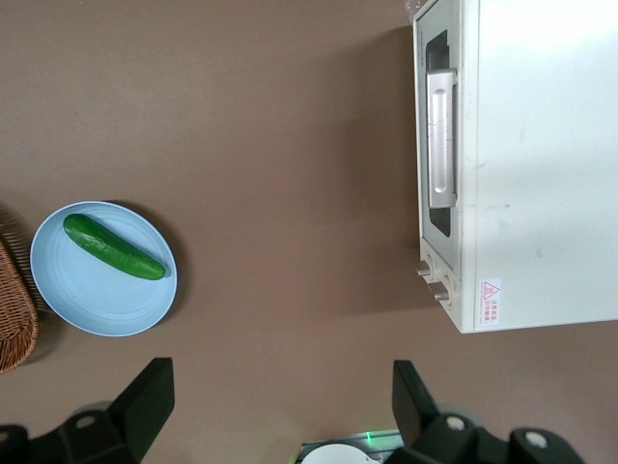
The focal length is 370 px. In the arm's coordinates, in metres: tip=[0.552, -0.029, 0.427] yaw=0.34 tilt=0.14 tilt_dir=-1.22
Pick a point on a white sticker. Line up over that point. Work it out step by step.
White sticker: at (490, 289)
Going straight down, the gripper lands at: (307, 194)
Offset right in the picture ≈ 0.195 m
Offset up in the picture ≈ -0.072 m
Picture right, in the arm's axes = (cos(yaw), sin(yaw)) = (cos(0.34), sin(0.34)) = (0.943, 0.333)
Picture up, in the arm's axes = (-sin(yaw), cos(yaw)) = (-0.333, 0.943)
Move = offset right · picture right + offset up · picture up = 0.195 · (0.943, 0.333) + (-0.072) · (-0.333, 0.943) = (0.208, -0.003) m
Target = tip + move = (0.552, -0.029) + (0.208, -0.003) = (0.760, -0.032) m
Length of the move = √(0.208² + (-0.003)²) = 0.208 m
Lined up before the move (within 0.02 m)? 0.208 ≥ 0.02, so no
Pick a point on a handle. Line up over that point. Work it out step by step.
Handle: at (440, 81)
Going straight down, the gripper lands at: (307, 194)
Offset right in the picture ≈ 0.132 m
Offset up in the picture ≈ 0.136 m
Picture right, in the arm's axes = (cos(yaw), sin(yaw)) = (cos(0.34), sin(0.34)) = (0.943, 0.333)
Picture up, in the arm's axes = (-sin(yaw), cos(yaw)) = (-0.333, 0.943)
Move = offset right · picture right + offset up · picture up = 0.132 · (0.943, 0.333) + 0.136 · (-0.333, 0.943) = (0.079, 0.172) m
Target = tip + move = (0.552, -0.029) + (0.079, 0.172) = (0.631, 0.143) m
Length of the move = √(0.079² + 0.172²) = 0.189 m
Lined up before the move (within 0.02 m)? 0.189 ≥ 0.02, so no
